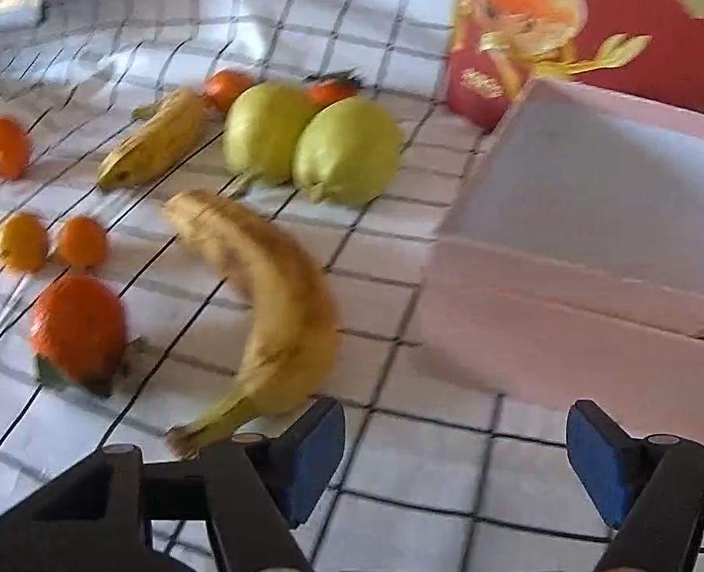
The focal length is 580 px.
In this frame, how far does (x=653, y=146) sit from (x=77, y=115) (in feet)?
1.553

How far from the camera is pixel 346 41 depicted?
0.459 m

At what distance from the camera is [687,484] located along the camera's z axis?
7.1 centimetres

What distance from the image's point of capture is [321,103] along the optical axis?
0.378 m

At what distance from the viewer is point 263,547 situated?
0.209 ft

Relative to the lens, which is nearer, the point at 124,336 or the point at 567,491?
the point at 567,491

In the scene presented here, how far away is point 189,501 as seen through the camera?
0.082m

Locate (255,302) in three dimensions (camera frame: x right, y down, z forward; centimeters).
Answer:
(-3.9, 0.7, 23.8)

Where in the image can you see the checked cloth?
(384,451)

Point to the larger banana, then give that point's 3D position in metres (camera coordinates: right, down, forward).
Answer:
(266, 293), at (-0.035, 0.003, 0.236)

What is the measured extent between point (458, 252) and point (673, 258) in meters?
0.166

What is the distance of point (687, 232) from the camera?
1.017 ft

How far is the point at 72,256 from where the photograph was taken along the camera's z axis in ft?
0.954

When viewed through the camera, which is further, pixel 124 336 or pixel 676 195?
pixel 676 195

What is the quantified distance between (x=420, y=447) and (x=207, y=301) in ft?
0.425

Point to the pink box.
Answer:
[676,309]

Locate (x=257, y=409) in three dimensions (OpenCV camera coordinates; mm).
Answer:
(-35, 45, 212)

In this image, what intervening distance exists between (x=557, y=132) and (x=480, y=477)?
0.236m

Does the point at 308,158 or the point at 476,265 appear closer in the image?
the point at 476,265

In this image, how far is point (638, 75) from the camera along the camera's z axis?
32.3 cm
